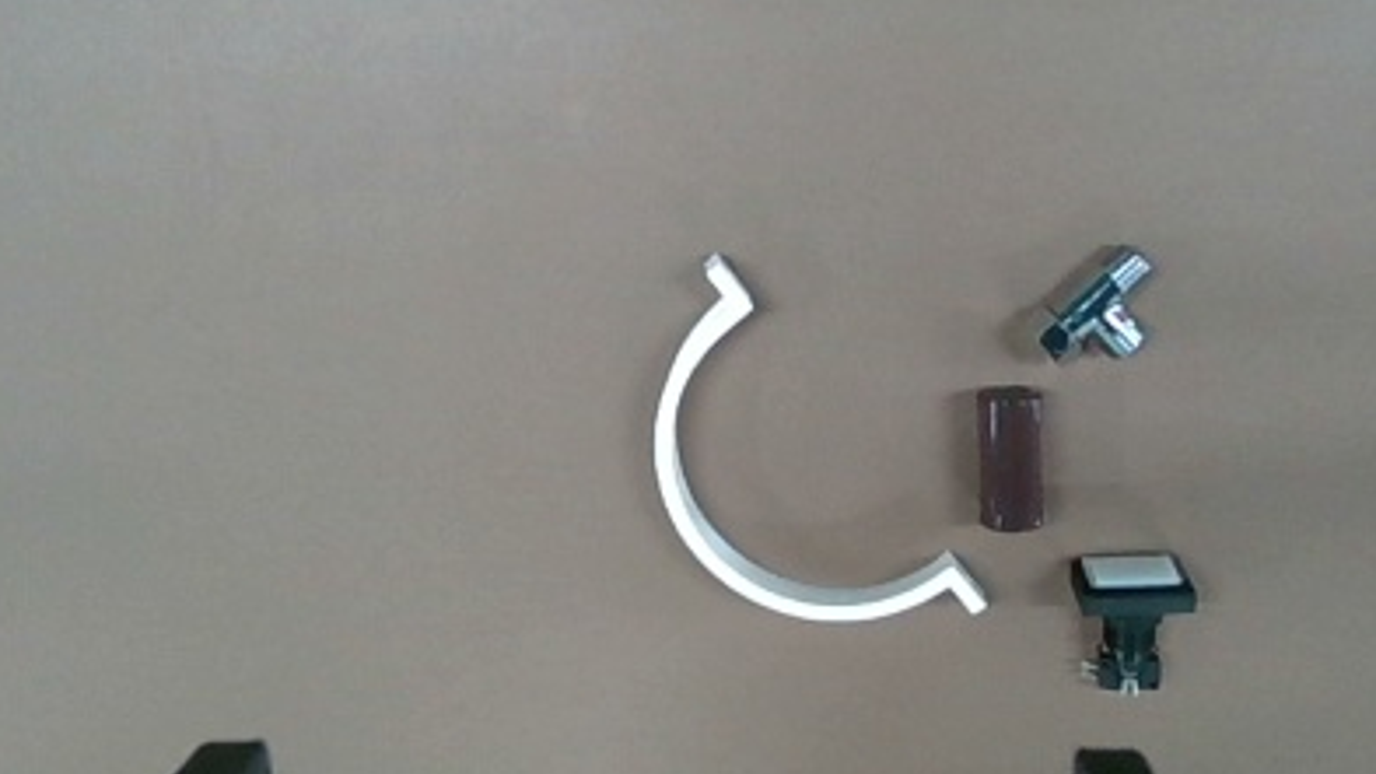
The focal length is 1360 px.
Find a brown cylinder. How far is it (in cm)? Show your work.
Location: (1006, 404)
Endpoints: (1010, 387), (1010, 530)
Size in pixels = 530 − 387 = 143 px
Physical size ≈ 6.4 cm
Depth = focal length × physical size ÷ size in pixels = 1360 × 6.4 ÷ 143 = 60.9 cm
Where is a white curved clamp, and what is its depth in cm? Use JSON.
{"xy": [740, 576], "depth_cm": 61.9}
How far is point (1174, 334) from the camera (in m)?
0.61
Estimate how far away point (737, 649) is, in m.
0.65
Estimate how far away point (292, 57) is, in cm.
61.2
